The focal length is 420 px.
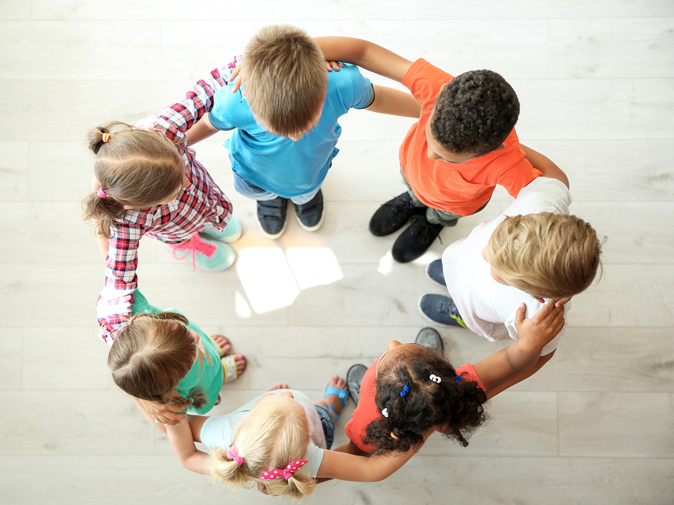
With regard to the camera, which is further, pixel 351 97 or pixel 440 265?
pixel 440 265

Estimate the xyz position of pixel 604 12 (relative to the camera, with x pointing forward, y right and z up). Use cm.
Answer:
(184, 119, 106)

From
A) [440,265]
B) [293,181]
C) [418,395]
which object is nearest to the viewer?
[418,395]

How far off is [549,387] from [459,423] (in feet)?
2.79

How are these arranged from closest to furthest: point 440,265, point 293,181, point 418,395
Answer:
point 418,395, point 293,181, point 440,265

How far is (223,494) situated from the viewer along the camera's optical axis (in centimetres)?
170

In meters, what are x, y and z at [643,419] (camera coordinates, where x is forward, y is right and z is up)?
(1.72, 1.27, -0.69)

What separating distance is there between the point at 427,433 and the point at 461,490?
0.79 m

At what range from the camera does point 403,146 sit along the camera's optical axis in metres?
1.40

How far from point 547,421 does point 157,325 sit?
1.57 m

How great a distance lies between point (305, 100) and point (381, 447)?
95 centimetres

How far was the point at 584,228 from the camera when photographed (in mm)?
858

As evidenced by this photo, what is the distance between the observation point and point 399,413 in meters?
1.06

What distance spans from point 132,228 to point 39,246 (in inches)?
36.3

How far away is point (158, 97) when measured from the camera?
1829mm

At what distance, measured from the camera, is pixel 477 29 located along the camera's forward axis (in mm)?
1840

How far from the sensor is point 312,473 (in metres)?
1.26

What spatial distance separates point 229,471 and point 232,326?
764mm

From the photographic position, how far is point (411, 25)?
1836mm

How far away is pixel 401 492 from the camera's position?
1.70 metres

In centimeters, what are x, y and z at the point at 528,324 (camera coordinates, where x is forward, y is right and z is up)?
(106, 49, -18)

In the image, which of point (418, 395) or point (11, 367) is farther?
point (11, 367)

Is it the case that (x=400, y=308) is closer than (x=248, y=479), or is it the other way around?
(x=248, y=479)
